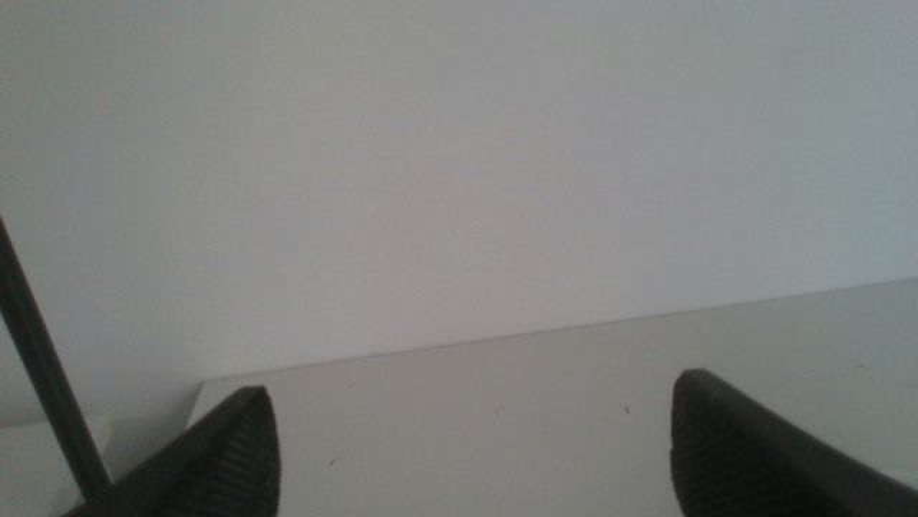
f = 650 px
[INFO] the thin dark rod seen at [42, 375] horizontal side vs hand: Left.
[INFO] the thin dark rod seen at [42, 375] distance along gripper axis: 0.25 meters.
